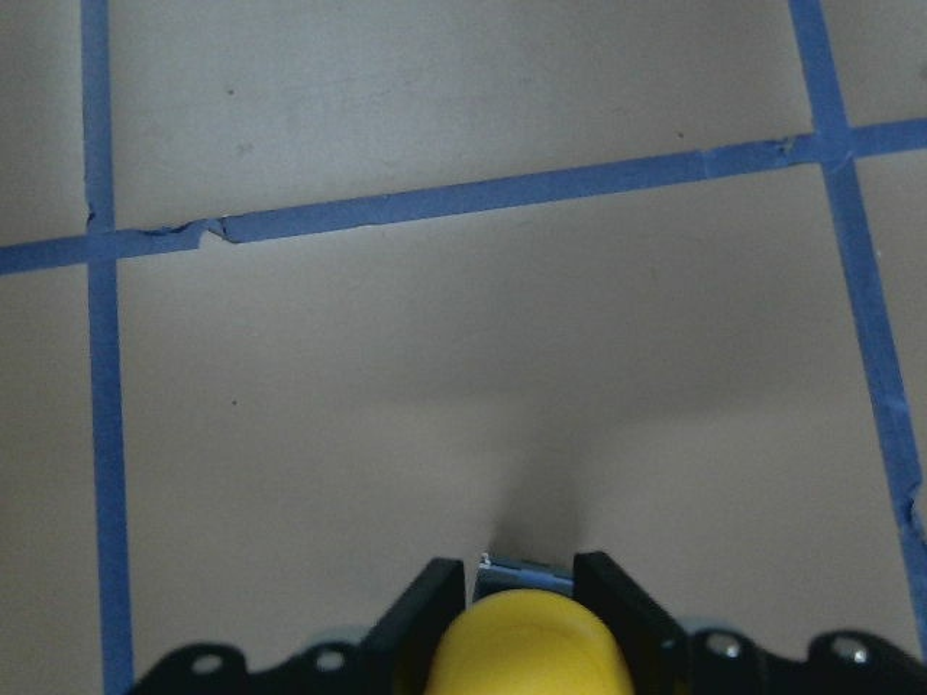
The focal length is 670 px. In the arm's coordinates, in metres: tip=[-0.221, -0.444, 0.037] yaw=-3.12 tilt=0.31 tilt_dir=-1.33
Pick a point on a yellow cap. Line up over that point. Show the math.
Yellow cap: at (526, 640)
Spot straight below the gripper: (516, 570)
Gap right in the image ≈ 0.002 m
Gap up in the image ≈ -0.002 m
Image right, in the arm's axes = (cos(yaw), sin(yaw)) = (cos(-3.12), sin(-3.12)) = (-1.000, -0.022)
Image up, in the arm's axes = (-sin(yaw), cos(yaw)) = (0.022, -1.000)
Move = gap right · image right + gap up · image up = 0.002 · (-1.000, -0.022) + (-0.002) · (0.022, -1.000) = (-0.002, 0.002) m
Target = tip + move = (-0.221, -0.444) + (-0.002, 0.002) = (-0.223, -0.442) m
Distance to move = √((-0.002)² + 0.002²) = 0.003 m
Lined up before the move (within 0.02 m)? 0.003 < 0.02, so yes
